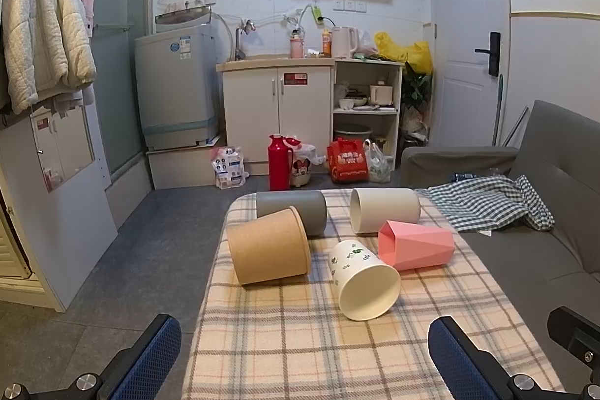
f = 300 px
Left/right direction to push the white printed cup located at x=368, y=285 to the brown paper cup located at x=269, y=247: left.
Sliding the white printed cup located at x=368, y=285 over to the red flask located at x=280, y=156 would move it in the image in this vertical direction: up.
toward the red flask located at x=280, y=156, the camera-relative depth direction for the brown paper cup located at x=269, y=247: farther
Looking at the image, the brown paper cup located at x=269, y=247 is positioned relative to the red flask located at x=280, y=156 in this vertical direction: down.
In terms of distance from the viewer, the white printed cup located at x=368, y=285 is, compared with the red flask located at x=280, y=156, closer.
